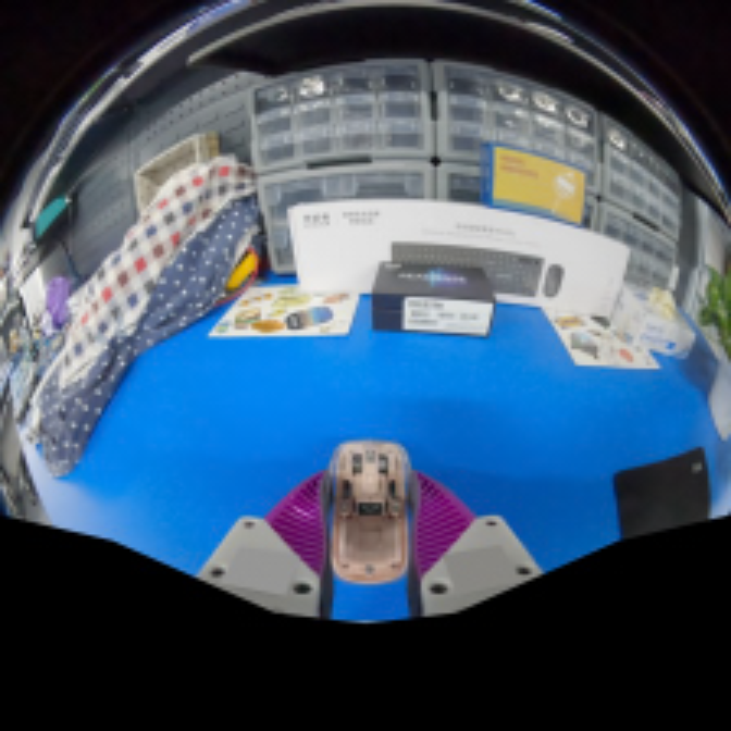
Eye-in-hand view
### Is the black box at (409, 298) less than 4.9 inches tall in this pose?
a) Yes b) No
a) Yes

